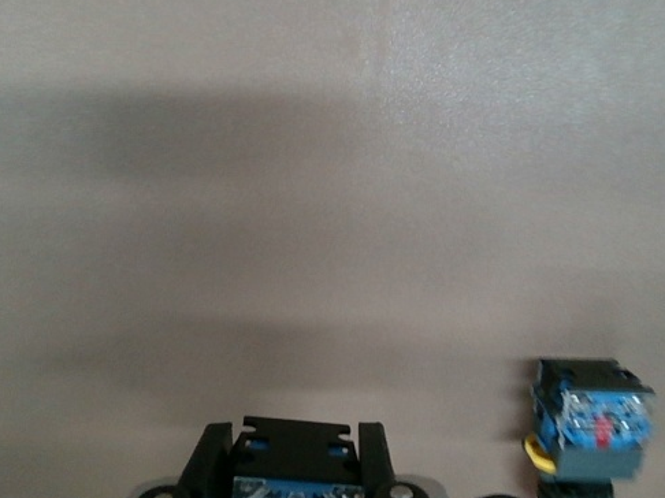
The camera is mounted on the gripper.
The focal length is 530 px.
Query: How far apart, point to point, are the surface at (x=89, y=441) and the red-capped button at (x=587, y=431) (centimeters)? Just the number.
Result: 20.7
Query: How much distance separates the camera from the red-capped button at (x=587, y=431) (centimeters)? Just the number.
Result: 19.4
Query: What's the distance from my viewpoint to the surface at (x=125, y=33) (centimeters)? Just the number.
Result: 18.6
